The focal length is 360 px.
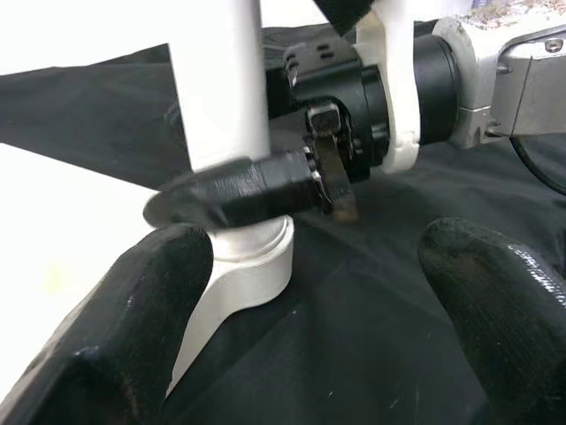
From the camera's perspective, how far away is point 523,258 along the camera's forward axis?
0.224 feet

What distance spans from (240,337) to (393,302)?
8.1 centimetres

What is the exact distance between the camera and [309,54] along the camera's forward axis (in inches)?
5.71

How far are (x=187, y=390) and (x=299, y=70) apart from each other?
0.475 feet

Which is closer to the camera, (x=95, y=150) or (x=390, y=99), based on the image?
(x=390, y=99)

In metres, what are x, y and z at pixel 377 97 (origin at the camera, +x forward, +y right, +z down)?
(0.132, 0.033, -0.042)

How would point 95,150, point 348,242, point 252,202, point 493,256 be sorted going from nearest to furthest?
point 493,256 < point 252,202 < point 348,242 < point 95,150

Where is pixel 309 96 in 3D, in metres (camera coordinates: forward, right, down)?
(0.131, 0.008, -0.042)

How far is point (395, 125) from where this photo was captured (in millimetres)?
133

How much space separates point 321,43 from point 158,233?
0.357 feet

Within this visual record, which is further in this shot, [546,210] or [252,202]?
[546,210]

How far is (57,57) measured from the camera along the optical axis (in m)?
0.491

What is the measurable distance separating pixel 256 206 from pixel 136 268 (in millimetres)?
60

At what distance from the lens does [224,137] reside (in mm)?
130

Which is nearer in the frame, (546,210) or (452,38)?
(452,38)

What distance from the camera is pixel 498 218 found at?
0.754 feet

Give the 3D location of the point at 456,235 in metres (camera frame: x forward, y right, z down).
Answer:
(0.084, 0.040, 0.005)

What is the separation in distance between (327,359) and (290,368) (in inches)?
0.70

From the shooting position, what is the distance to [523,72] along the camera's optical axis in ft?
0.438

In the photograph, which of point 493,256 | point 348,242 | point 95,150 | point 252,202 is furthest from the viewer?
point 95,150

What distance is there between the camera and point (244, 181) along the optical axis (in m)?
0.124

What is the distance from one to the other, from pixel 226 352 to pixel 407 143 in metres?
0.127

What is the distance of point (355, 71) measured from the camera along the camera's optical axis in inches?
5.19
